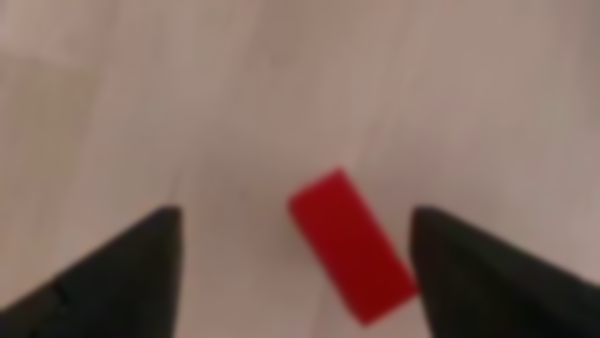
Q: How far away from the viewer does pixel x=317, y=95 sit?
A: 19.2 cm
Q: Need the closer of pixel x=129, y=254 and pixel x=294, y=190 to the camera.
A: pixel x=129, y=254
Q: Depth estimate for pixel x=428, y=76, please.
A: 19.2 cm
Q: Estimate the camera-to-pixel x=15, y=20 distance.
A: 19.4 cm
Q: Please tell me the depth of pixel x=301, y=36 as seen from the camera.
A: 19.3 cm
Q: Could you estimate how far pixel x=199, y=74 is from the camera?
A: 19.3 cm
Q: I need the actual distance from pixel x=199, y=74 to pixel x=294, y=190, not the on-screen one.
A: 5.0 cm
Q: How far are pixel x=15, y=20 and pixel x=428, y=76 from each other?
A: 14.4 cm
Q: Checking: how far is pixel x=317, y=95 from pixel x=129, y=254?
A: 12.0 cm
